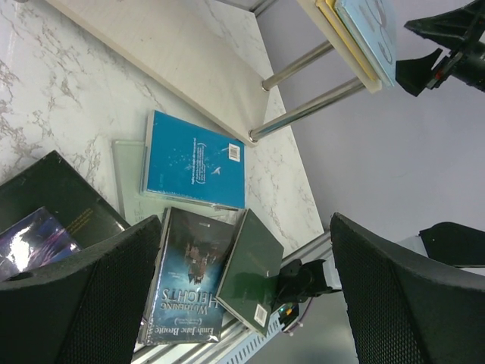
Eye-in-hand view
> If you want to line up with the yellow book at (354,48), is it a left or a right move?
right
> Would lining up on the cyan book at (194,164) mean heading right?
No.
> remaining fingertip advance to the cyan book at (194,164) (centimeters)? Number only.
30
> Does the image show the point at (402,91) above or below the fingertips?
Above.
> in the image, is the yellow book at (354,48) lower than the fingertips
No.
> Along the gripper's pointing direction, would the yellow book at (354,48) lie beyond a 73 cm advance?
No.
